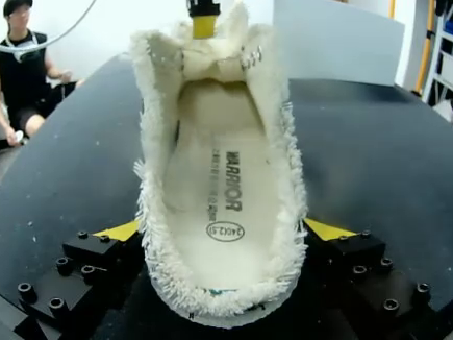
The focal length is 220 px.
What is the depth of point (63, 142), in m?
0.20
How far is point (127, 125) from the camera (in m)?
0.23
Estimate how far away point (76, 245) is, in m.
0.06
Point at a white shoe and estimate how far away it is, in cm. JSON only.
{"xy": [222, 200], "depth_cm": 11.1}
